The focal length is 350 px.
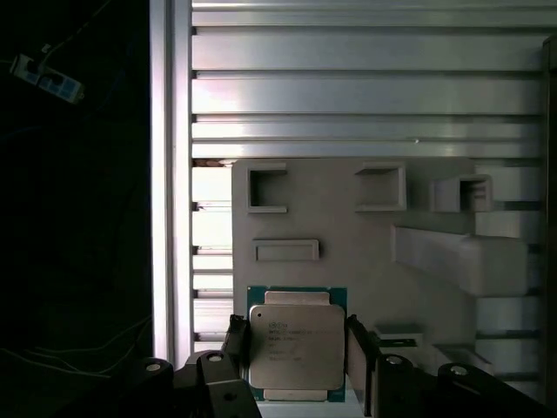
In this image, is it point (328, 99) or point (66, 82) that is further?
point (66, 82)

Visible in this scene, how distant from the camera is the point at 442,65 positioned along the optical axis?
30.8 cm

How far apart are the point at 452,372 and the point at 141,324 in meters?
1.197

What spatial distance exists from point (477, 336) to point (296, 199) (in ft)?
0.687

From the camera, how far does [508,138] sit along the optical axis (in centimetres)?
31.0

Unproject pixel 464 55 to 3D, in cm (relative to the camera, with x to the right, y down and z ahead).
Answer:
(16.9, -14.4, 30.8)

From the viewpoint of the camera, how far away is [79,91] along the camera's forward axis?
1130 millimetres

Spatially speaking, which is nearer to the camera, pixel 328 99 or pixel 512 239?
pixel 512 239

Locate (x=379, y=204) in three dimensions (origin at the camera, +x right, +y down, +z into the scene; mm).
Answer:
(90, -10, 303)

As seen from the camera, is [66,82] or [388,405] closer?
[388,405]

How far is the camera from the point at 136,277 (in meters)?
1.135

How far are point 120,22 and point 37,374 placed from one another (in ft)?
3.988

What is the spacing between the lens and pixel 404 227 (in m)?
0.283

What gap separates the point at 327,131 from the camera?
1.018 ft

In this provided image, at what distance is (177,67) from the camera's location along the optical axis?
0.309 metres

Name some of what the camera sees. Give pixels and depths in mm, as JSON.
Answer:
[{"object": "ribbed aluminium table", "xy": [365, 87], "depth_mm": 309}, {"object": "cpu", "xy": [296, 351], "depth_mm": 147}, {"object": "grey moulded tray", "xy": [348, 252], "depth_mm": 305}]

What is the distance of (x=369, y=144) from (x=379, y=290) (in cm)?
13.1

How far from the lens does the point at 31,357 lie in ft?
3.779
